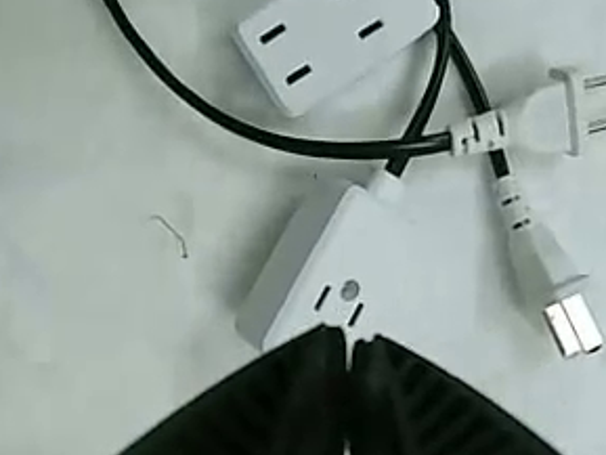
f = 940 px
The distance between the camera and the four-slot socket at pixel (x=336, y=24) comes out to 23.7 cm.
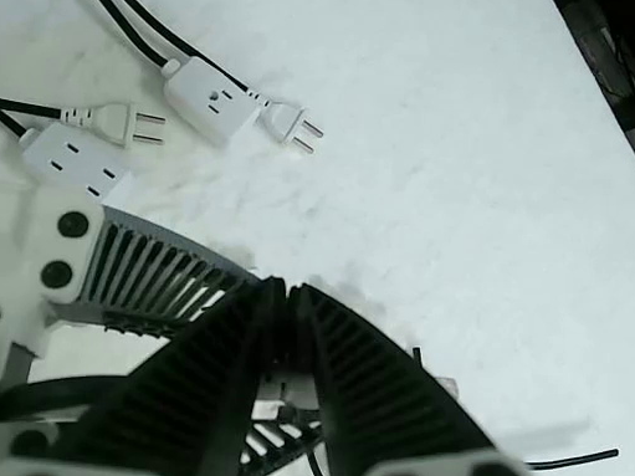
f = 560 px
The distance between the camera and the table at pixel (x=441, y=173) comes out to 38.5 cm.
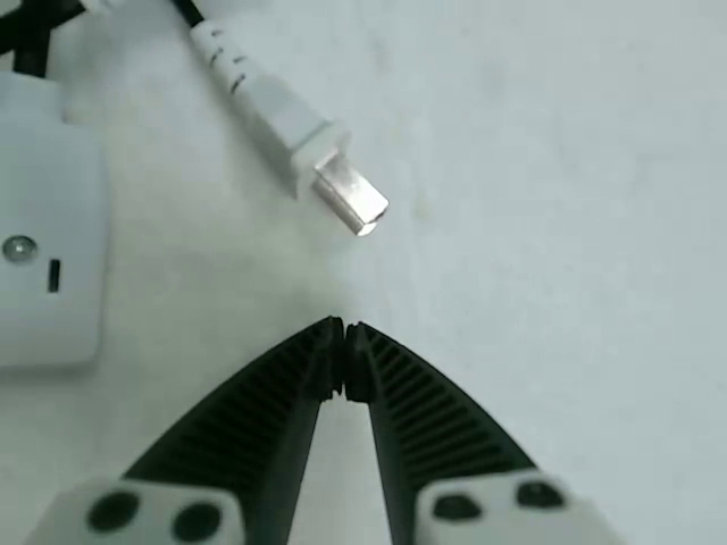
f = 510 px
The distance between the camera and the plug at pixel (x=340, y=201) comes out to 10.2 cm.
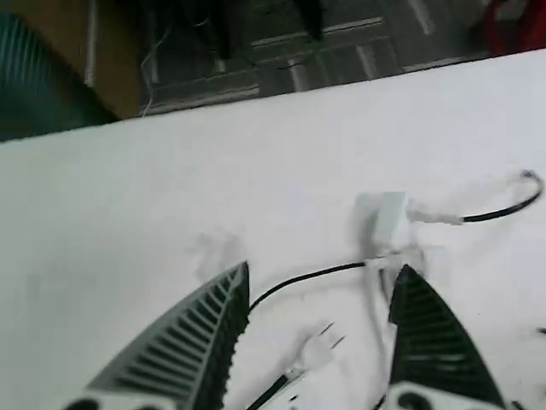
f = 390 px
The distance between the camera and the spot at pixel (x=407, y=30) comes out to 134.6 cm.
